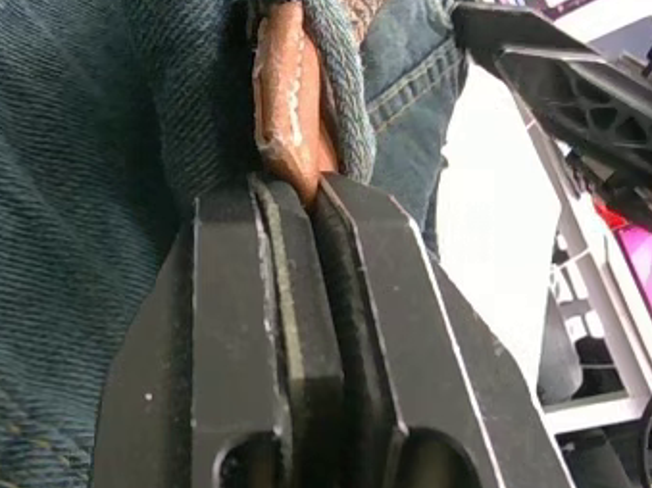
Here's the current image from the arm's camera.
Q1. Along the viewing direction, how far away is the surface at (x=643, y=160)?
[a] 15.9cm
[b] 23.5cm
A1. b

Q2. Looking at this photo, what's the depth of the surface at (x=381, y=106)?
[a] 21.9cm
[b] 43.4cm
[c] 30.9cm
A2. a

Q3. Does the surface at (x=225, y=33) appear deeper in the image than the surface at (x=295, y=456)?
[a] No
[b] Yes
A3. b

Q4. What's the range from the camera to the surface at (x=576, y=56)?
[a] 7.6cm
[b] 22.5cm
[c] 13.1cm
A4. b

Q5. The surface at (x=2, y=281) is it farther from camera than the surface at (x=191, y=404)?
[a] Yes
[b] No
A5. a

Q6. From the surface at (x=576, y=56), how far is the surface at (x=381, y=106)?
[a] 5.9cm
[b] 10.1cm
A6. a

